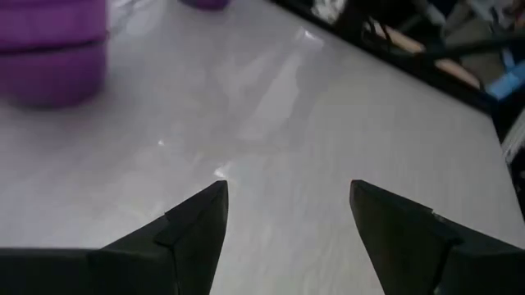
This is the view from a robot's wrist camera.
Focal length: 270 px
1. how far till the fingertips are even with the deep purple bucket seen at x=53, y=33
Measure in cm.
~12.7 cm
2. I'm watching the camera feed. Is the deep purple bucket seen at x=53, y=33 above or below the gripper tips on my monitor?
above
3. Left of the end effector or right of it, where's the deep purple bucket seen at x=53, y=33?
left
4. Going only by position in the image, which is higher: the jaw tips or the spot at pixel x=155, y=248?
the jaw tips
